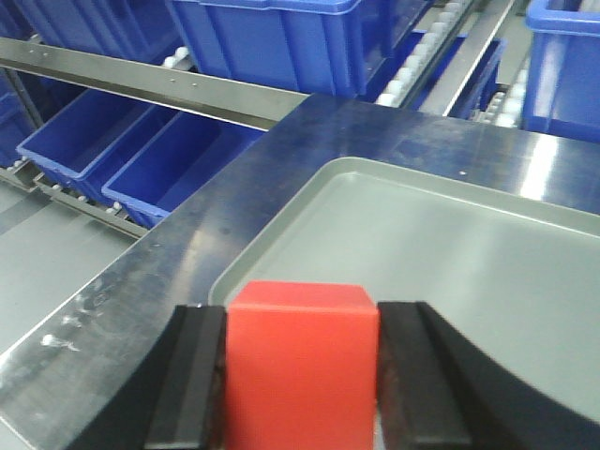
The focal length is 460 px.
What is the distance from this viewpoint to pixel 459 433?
0.07 meters

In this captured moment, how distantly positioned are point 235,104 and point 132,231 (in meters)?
0.73

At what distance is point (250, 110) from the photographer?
76.9 cm

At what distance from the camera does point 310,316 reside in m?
0.10

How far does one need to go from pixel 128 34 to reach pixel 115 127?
34.72 inches

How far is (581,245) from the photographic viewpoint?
0.38m

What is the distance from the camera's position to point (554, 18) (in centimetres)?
45.8

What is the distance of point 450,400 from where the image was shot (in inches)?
3.09

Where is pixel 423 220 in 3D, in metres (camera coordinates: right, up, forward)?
(0.116, -0.010, 0.428)

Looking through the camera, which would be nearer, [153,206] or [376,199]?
[376,199]

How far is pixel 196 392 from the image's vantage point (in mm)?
82

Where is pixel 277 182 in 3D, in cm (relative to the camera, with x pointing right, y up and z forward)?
(-2.2, 2.9, 50.1)

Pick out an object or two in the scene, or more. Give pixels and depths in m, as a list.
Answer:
- tray [449,244]: 0.403 m
- shelf [141,79]: 0.882 m
- red block [302,370]: 0.100 m

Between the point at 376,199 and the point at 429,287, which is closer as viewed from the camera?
the point at 429,287

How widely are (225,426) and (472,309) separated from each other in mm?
292

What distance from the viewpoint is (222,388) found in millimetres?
96

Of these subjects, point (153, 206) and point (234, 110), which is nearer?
point (234, 110)

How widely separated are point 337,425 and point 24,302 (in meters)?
1.59
